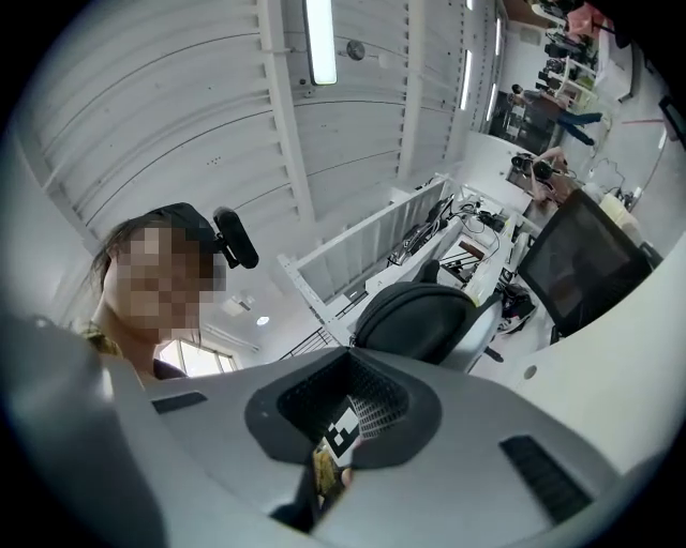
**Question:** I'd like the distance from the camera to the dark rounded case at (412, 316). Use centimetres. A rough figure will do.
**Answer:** 9 centimetres.

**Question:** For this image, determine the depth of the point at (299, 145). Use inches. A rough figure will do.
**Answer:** 52 inches.

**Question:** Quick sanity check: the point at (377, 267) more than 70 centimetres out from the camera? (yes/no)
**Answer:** Yes.

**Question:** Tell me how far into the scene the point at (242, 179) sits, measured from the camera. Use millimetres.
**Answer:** 1309 millimetres.

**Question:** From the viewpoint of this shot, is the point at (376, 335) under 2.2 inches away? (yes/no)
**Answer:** No.

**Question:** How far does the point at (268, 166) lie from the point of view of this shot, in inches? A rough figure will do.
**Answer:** 55 inches.

